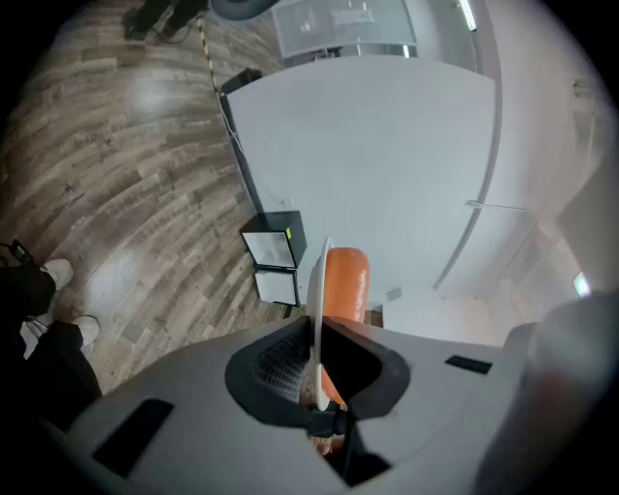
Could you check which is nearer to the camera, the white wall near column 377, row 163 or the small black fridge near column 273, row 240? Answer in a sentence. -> Of the white wall near column 377, row 163 and the small black fridge near column 273, row 240, the lower depth value goes to the white wall.
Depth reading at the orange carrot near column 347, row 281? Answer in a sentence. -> The photo places the orange carrot near column 347, row 281 at a depth of 11.8 cm.
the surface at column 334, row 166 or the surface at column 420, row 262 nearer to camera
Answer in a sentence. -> Between the surface at column 334, row 166 and the surface at column 420, row 262, the one that comes first in depth is the surface at column 334, row 166.
